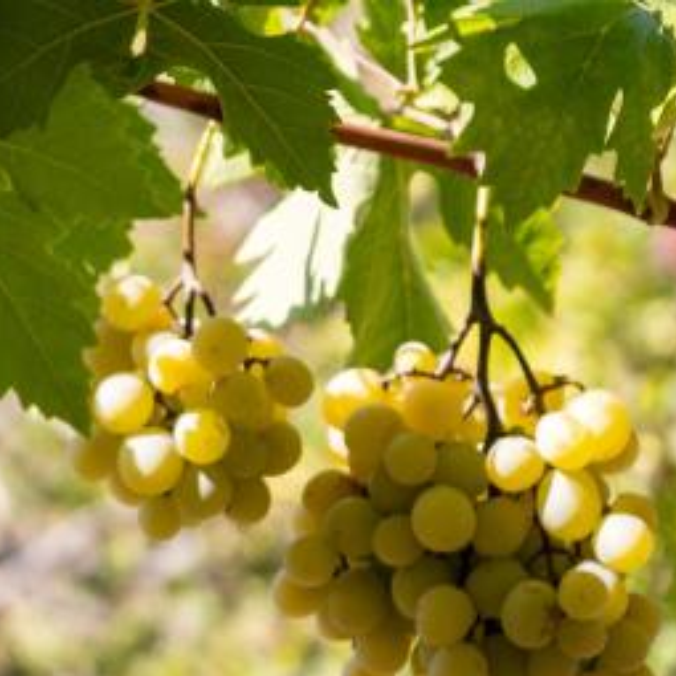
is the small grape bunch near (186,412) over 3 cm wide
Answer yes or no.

Yes.

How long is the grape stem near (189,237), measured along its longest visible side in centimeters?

6 cm.

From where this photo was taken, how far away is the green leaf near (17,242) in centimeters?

89 cm.

